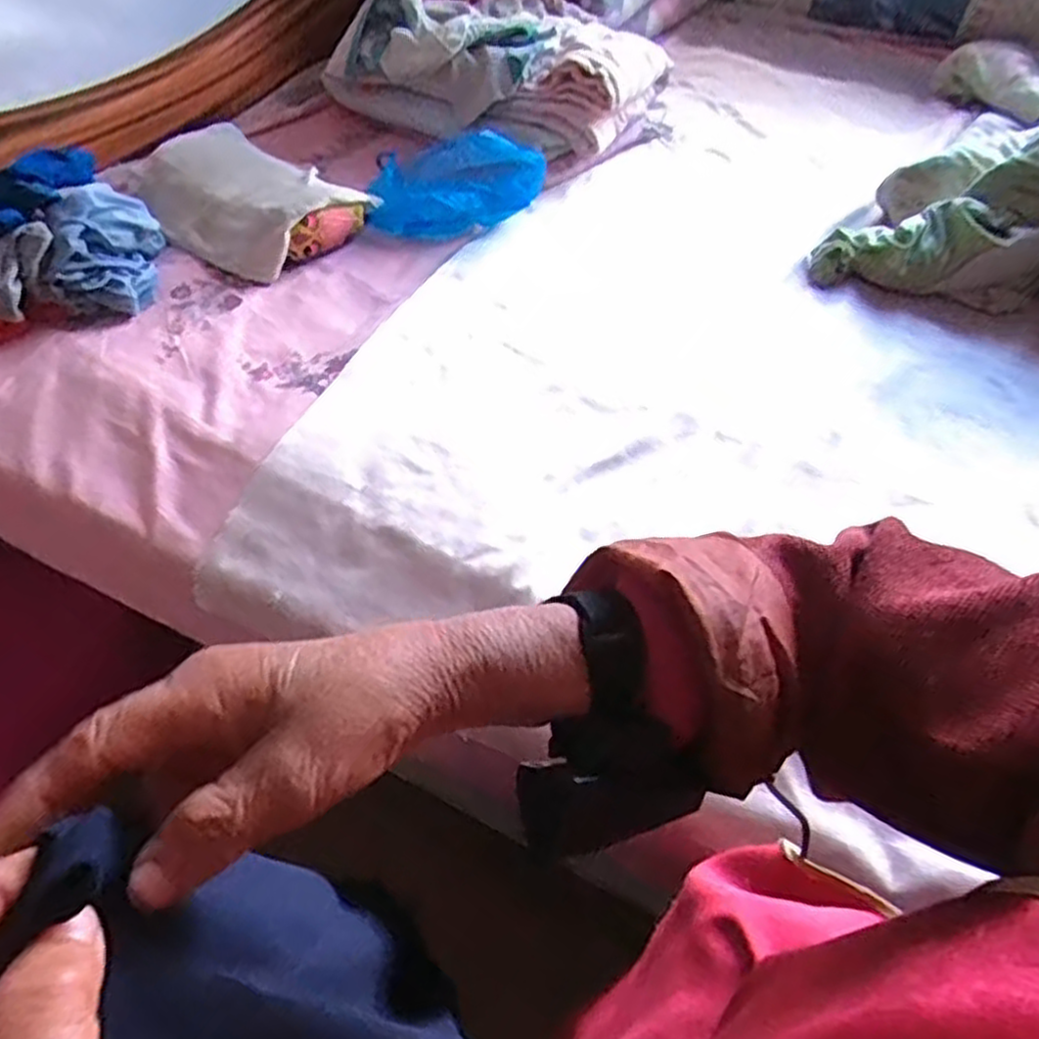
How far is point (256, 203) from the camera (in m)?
1.081
